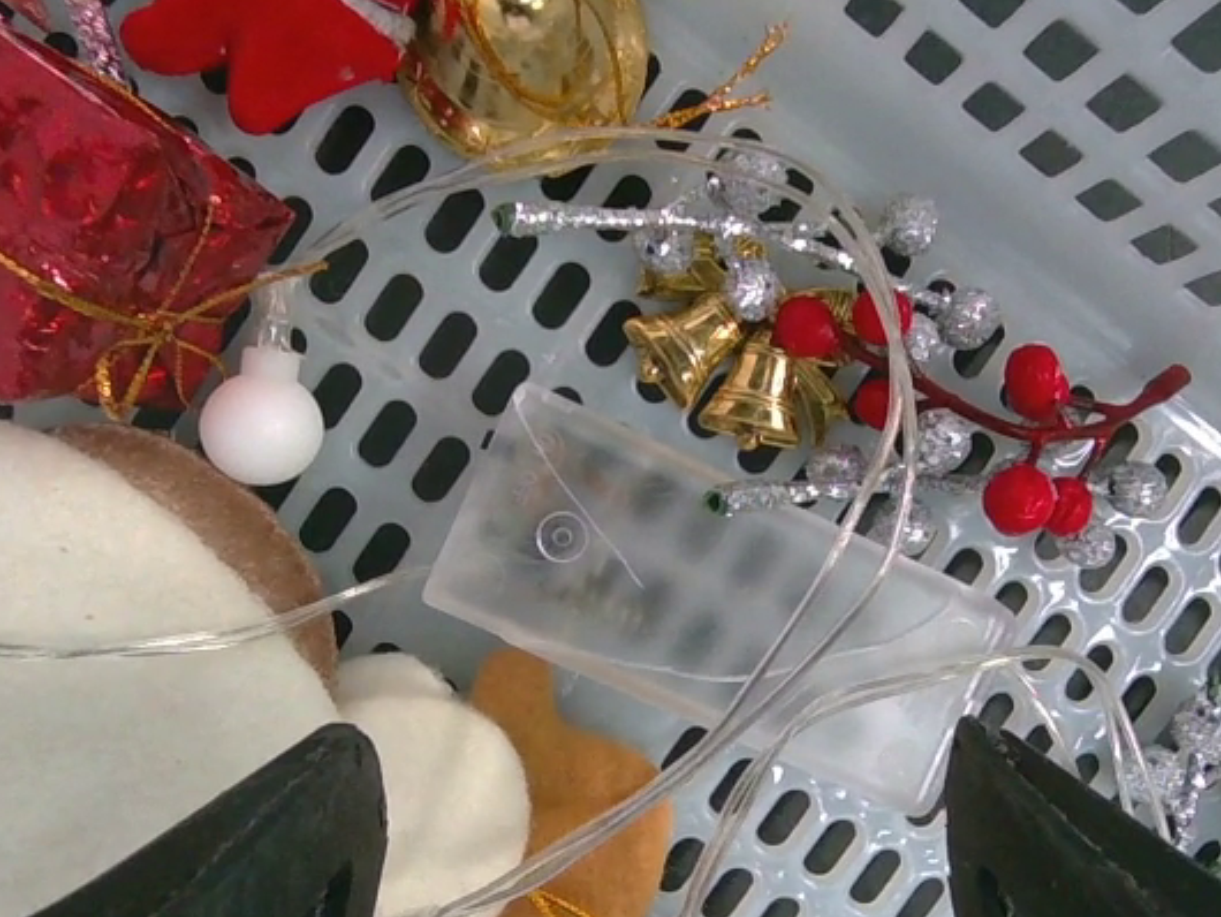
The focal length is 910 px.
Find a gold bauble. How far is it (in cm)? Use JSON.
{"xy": [528, 49], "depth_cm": 11.0}
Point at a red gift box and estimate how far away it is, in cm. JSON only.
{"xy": [97, 245], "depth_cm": 9.4}
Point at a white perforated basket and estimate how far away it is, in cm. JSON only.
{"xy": [1141, 102], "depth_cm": 10.7}
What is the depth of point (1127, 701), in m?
0.149
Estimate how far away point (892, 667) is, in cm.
14.0
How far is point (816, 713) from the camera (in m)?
0.143
